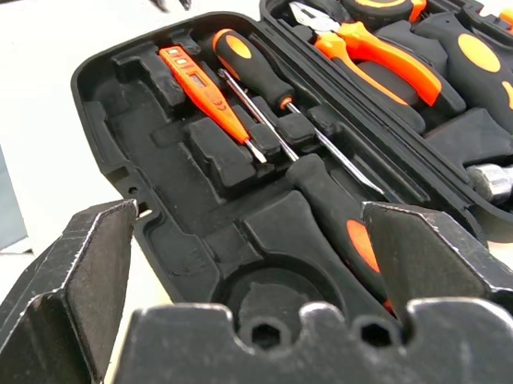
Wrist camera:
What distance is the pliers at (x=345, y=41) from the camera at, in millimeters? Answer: 260 mm, roughly.
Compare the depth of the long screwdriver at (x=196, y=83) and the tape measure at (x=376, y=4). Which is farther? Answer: The tape measure is further.
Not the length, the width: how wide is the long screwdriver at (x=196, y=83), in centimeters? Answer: It's about 1.6 cm across.
